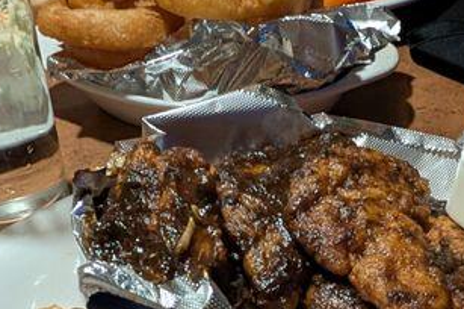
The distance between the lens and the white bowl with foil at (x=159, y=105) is 610 mm.
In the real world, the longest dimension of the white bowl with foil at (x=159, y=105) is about 191 mm.
